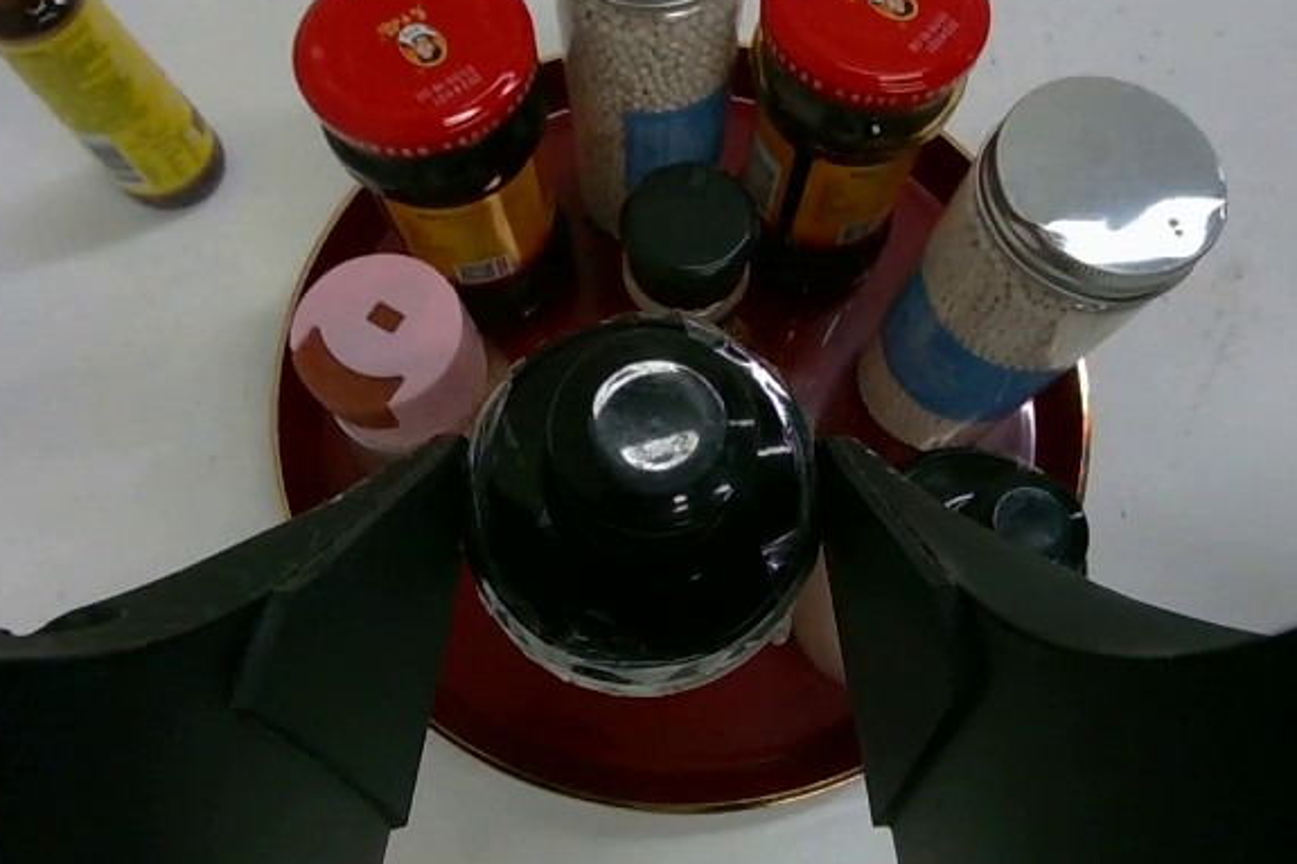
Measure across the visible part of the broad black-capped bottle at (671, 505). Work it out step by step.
Real size ≈ 5.1 cm
Endpoints: (470, 505), (813, 505)
Apparent size = 813 - 470 = 343 px
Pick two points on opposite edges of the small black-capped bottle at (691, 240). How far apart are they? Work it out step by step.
Real size ≈ 3.8 cm
Endpoints: (620, 231), (752, 249)
Apparent size = √((752 - 620)² + (249 - 231)²) = 133 px
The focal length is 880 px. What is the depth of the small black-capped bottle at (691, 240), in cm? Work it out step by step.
Depth = focal length · real size / apparent size = 880 · 3.8 / 133 = 25.1 cm
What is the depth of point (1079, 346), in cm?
23.8
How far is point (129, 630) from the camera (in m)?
0.069
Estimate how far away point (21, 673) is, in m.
0.050
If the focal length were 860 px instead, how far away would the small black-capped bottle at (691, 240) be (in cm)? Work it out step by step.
Depth = focal length · real size / apparent size = 860 · 3.8 / 133 = 24.6 cm
